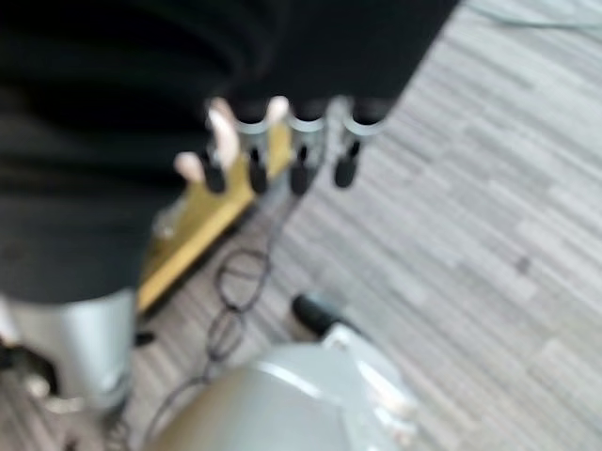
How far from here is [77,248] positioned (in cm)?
13.6

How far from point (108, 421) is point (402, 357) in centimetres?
52.1

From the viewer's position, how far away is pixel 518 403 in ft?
1.848

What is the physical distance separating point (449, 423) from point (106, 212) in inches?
27.59

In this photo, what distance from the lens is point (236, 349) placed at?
2.184ft

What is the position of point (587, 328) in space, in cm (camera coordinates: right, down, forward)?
(58.5, 17.2, 57.3)

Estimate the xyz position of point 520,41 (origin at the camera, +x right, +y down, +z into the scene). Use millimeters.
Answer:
(596, -511, 752)

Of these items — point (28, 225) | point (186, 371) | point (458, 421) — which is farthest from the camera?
point (186, 371)

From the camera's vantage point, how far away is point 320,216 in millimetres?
721

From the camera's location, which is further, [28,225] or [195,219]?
[195,219]

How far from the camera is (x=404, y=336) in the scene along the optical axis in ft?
2.044

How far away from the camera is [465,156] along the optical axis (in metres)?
0.695

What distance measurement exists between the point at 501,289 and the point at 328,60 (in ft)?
2.319

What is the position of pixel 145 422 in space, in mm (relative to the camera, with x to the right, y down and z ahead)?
(-314, 400, 651)

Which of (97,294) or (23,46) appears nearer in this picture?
(23,46)

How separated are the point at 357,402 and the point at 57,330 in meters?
0.221

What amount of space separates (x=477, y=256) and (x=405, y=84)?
26.36 inches

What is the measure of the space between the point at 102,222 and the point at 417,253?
0.653 meters

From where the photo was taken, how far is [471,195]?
67.0 centimetres

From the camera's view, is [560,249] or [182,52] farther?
[560,249]

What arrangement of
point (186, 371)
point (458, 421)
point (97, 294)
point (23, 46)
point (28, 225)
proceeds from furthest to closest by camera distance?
point (186, 371) > point (458, 421) > point (97, 294) > point (28, 225) > point (23, 46)

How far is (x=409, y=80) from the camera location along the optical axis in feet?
0.278

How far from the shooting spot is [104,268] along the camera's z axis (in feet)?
0.510
